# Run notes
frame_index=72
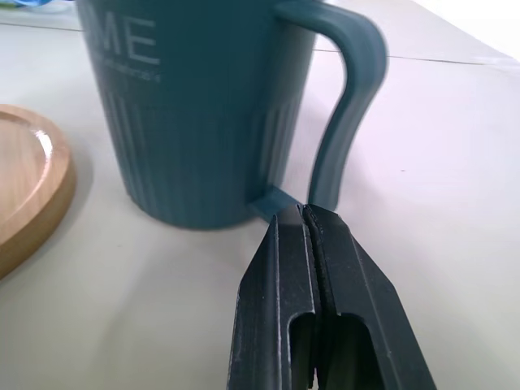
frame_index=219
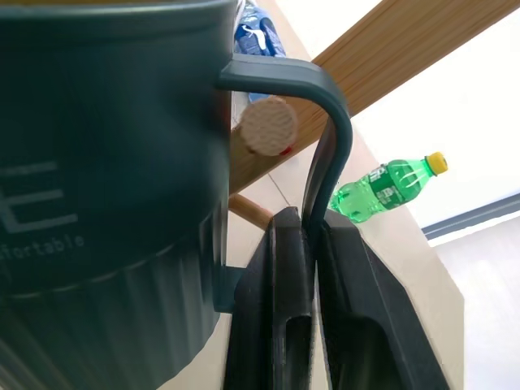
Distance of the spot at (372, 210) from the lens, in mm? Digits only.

417

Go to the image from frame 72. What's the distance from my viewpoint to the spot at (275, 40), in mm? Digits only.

89

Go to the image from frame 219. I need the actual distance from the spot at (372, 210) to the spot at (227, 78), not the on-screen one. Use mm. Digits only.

389

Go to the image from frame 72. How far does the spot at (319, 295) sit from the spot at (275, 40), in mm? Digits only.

68

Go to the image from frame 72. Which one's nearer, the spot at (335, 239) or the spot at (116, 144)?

spot at (335, 239)

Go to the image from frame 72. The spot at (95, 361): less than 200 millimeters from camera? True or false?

true

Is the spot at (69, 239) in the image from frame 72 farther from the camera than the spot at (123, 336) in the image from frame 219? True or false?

true

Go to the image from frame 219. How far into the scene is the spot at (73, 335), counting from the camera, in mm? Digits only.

75

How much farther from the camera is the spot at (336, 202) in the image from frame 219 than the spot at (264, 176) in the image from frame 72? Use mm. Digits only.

318

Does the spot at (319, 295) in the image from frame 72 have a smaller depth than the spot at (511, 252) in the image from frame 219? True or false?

true

